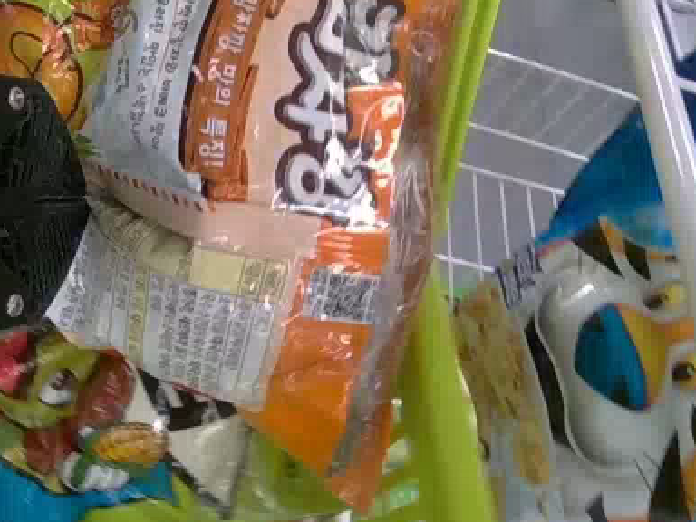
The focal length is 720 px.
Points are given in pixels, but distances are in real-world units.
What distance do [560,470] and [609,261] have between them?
11.2 centimetres

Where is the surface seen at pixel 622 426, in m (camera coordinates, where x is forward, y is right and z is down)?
(0.359, 0.133, 0.080)

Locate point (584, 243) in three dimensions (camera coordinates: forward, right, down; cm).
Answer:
(40.4, 13.2, -1.0)

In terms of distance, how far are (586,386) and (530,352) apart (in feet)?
0.141

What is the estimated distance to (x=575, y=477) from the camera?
1.232 feet

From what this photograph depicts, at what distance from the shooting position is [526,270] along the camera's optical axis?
43.0 centimetres

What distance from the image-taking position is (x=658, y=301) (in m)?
0.360

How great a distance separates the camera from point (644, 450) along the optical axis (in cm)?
35.0

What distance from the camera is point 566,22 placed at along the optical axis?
180.0 cm

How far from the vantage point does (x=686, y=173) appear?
198 mm

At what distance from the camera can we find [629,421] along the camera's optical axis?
14.05 inches

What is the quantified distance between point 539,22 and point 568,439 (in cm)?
158.9

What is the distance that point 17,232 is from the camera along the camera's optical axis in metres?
0.149

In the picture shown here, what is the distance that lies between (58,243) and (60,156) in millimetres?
20

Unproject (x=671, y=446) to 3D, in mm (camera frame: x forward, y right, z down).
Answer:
(341, 149, 85)

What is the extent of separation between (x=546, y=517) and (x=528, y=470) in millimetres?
25

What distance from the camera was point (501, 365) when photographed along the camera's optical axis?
43.4cm
